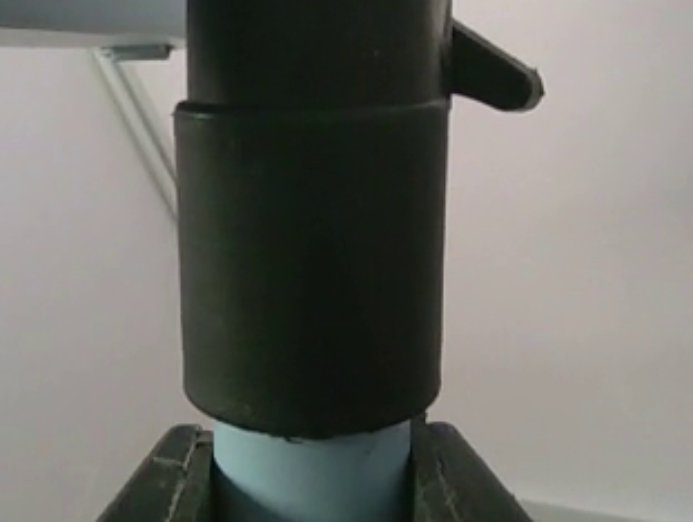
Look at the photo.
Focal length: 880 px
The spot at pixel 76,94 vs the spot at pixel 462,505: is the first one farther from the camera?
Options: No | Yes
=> Yes
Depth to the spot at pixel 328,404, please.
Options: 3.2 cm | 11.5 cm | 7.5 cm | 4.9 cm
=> 7.5 cm
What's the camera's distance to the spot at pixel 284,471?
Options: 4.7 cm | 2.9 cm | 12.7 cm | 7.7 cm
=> 7.7 cm
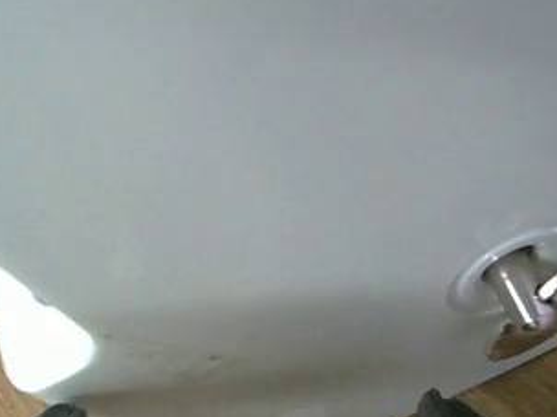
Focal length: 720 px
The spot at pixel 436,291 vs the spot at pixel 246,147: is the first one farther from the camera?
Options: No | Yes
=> Yes
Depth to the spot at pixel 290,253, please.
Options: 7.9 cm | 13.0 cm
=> 7.9 cm
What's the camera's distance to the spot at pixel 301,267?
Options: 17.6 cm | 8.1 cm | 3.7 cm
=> 8.1 cm
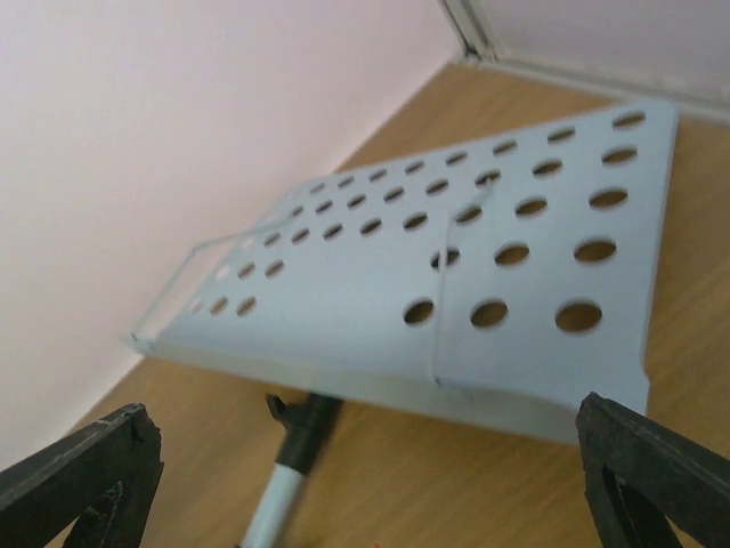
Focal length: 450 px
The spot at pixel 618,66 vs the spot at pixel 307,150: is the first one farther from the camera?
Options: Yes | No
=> No
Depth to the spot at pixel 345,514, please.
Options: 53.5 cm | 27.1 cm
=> 27.1 cm
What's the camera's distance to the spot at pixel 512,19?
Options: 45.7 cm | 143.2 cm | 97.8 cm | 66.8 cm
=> 45.7 cm
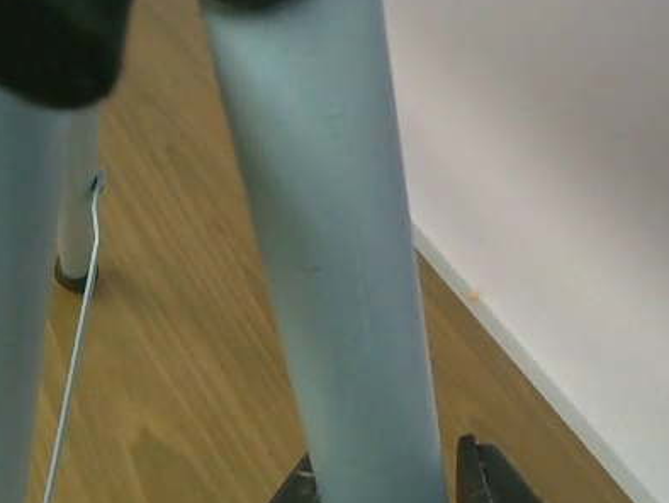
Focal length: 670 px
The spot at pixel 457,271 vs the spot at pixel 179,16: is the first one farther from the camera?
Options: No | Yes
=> No
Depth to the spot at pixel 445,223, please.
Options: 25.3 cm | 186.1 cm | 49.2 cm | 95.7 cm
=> 49.2 cm
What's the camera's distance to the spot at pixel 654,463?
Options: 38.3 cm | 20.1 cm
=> 38.3 cm
